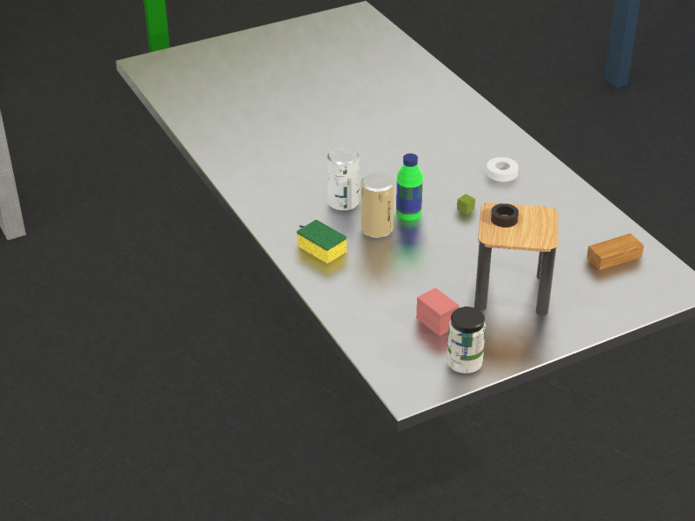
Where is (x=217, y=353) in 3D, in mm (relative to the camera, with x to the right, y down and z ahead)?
(-363, 261, 3440)

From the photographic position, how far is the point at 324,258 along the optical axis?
2.436 meters

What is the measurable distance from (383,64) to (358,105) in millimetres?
210

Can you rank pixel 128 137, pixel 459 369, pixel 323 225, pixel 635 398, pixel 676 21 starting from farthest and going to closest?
1. pixel 676 21
2. pixel 128 137
3. pixel 635 398
4. pixel 323 225
5. pixel 459 369

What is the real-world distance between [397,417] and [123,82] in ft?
9.441

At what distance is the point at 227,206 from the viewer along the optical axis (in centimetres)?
261.7

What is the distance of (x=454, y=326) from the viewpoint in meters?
2.131

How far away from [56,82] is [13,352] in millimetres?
1533

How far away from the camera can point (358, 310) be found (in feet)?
7.632

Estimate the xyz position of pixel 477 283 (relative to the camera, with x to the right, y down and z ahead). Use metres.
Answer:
(0.242, 0.043, 2.292)

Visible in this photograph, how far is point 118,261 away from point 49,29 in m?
1.630

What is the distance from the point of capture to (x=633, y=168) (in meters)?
4.173

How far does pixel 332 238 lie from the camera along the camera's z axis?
2.443m

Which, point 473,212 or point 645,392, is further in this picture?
point 645,392

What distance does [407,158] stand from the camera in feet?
8.165

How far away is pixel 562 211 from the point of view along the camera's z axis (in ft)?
8.459
